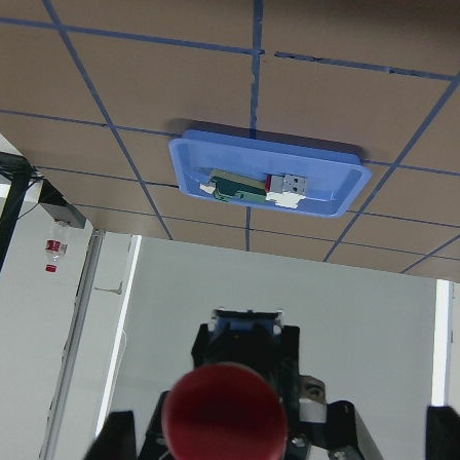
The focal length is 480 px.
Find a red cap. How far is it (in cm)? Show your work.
Position in the image: (225, 428)
Opposite edges: (162, 424), (286, 424)
Span in the image = 286 - 162 = 124 px
True span: about 4.0 cm
Distance from the camera = focal length * true span / span in the image = 480 * 4.0 / 124 = 15.5 cm
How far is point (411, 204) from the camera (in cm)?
93.4
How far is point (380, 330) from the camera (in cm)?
248.4
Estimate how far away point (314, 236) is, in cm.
123.0
